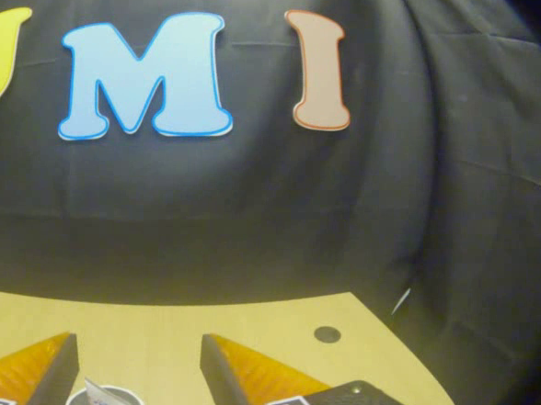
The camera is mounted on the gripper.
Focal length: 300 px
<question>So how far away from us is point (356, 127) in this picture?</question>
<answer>Around 65.3 centimeters</answer>
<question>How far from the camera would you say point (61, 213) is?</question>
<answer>Around 48.6 centimeters</answer>
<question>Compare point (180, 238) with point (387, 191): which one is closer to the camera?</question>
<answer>Point (180, 238)</answer>
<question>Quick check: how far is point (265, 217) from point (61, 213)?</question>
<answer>Around 42.6 centimeters</answer>
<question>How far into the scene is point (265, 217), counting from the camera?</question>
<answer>Around 61.6 centimeters</answer>
